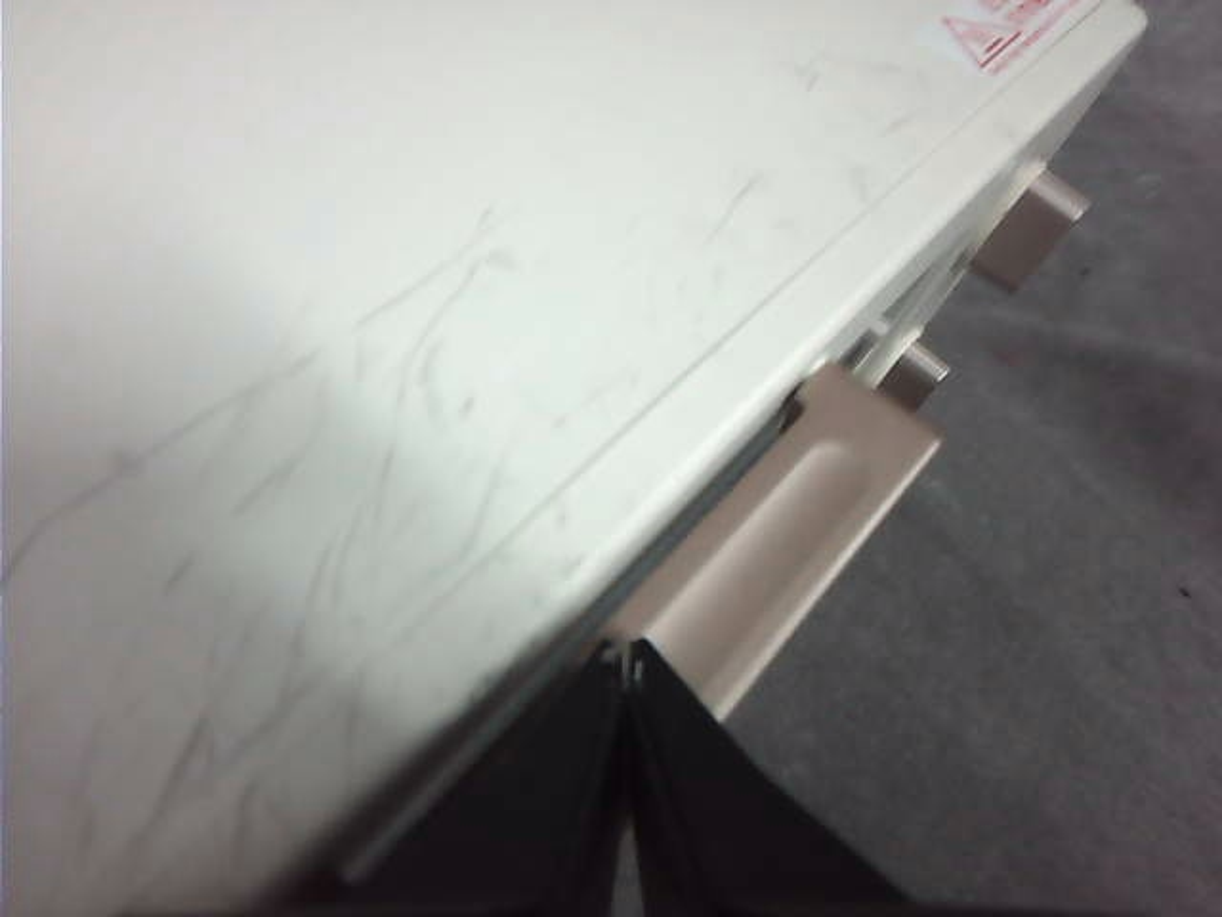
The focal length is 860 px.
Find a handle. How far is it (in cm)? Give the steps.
Location: (802, 537)
Endpoints: (726, 499), (832, 581)
Span in pixels = √((832 - 726)² + (581 - 499)²) = 134 px
Real span ≈ 2.2 cm
Distance = focal length · real span / span in pixels = 860 · 2.2 / 134 = 14.1 cm
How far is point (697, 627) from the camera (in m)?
0.136
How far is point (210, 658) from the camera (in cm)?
11.0
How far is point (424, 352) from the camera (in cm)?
13.8
